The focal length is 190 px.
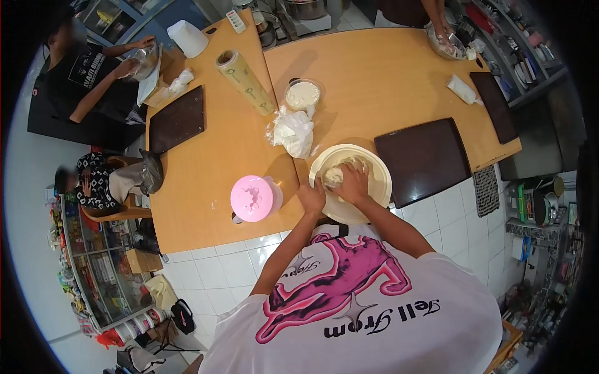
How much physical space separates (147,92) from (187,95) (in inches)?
8.59

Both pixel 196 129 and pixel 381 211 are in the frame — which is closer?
pixel 381 211

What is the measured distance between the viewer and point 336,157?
597mm

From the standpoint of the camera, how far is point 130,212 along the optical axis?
1102mm

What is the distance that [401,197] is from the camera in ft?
1.830

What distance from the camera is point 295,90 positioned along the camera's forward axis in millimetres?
607

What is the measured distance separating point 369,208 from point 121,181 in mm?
1494

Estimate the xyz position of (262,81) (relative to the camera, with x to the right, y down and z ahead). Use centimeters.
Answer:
(-14.4, -41.8, 65.5)

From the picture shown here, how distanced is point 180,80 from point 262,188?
704 mm

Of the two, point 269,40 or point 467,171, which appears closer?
point 467,171

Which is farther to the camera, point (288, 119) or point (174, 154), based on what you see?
point (174, 154)

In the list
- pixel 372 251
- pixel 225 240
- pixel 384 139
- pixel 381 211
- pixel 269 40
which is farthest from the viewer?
pixel 269 40

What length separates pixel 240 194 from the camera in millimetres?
471

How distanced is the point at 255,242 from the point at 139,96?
1244 millimetres

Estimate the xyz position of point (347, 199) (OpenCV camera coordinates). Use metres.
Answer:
(0.130, 0.031, 0.506)

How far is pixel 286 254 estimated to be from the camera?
40.5 cm

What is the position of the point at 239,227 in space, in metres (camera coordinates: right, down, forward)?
(-0.211, 0.138, 0.637)

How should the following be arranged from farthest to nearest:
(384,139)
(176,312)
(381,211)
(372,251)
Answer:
(176,312), (384,139), (381,211), (372,251)

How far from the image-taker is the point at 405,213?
125.0cm

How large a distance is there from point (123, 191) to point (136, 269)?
868mm

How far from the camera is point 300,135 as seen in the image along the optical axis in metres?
0.487

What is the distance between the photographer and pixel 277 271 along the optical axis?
1.199 ft

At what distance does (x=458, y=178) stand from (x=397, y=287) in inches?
22.86
